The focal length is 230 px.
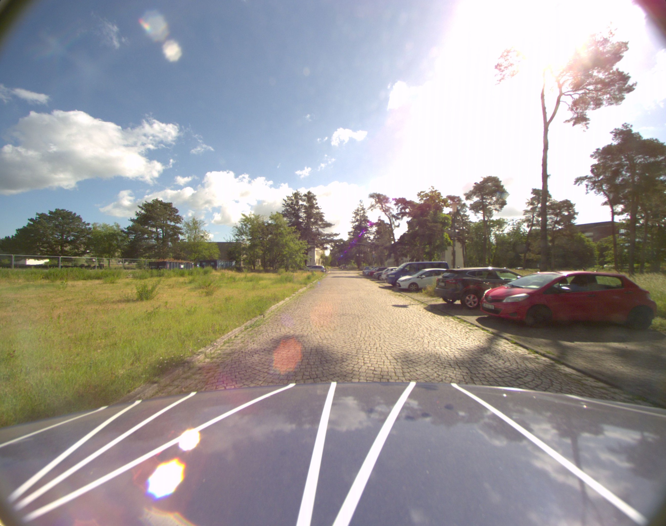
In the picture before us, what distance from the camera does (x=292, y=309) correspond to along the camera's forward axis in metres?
9.16

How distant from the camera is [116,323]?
240 inches

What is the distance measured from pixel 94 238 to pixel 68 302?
80.8 m

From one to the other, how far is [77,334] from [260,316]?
4020mm

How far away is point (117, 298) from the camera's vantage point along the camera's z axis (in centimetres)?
1032

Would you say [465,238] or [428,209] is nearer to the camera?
[428,209]

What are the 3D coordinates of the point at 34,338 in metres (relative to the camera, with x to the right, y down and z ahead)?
(-6.12, 1.49, 4.77)

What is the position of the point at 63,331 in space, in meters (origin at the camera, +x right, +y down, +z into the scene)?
(-6.22, 1.52, 5.37)

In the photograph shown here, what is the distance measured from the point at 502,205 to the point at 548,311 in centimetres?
4295

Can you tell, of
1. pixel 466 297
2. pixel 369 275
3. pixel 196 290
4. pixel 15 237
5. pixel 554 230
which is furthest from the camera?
pixel 15 237

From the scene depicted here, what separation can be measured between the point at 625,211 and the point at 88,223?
405ft

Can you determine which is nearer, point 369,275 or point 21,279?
point 21,279

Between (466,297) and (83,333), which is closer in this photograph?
(83,333)

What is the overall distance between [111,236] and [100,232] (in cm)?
247

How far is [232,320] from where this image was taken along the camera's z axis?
6431 mm

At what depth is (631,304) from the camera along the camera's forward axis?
5979 mm

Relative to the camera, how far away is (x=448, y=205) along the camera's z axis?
5223cm

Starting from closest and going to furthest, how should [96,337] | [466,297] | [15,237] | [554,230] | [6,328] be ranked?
[96,337], [6,328], [466,297], [554,230], [15,237]

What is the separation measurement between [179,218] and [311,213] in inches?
1620

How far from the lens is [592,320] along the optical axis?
5961mm

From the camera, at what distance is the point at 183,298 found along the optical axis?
36.1ft

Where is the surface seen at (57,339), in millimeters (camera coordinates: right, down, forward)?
(-5650, 1514, 4766)

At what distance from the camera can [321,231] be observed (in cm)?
6528
